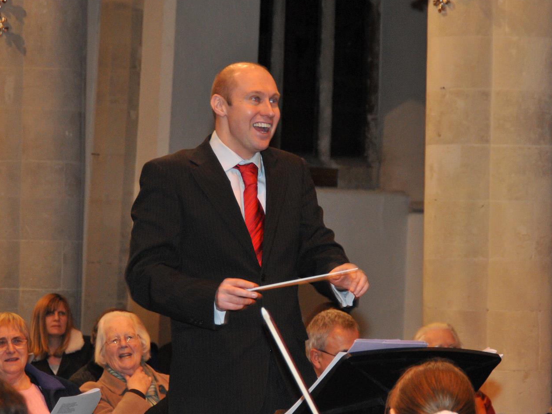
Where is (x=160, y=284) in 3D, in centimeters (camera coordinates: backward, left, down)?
(-546, 32, 22)

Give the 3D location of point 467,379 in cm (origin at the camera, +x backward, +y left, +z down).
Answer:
(-484, -47, 43)

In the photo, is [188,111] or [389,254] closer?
[188,111]

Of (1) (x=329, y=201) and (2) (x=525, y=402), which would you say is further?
(1) (x=329, y=201)

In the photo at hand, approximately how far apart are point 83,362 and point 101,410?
3.01 meters

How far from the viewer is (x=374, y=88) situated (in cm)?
2087

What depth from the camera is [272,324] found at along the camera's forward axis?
5.12m

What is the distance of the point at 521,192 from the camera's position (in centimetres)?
1133

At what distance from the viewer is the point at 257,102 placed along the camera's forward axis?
231 inches

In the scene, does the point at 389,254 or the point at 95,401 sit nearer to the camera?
the point at 95,401

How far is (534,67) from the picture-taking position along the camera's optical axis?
11346mm

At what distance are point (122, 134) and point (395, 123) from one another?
4.41m

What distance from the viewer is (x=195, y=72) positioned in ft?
52.9

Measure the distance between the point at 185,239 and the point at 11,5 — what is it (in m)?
9.05

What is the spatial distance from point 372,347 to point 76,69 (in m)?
9.94

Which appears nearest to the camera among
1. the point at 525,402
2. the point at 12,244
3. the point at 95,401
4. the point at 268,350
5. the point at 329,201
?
the point at 268,350

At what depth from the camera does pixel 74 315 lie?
15006 millimetres

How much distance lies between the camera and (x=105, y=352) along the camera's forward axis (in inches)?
373

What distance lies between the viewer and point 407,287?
19922 millimetres

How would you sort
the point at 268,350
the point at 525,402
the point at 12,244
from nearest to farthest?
1. the point at 268,350
2. the point at 525,402
3. the point at 12,244

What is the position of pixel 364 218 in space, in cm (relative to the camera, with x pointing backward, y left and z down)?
(-1941, -88, 12)

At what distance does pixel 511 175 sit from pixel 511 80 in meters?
0.55

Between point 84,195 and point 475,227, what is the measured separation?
661 cm
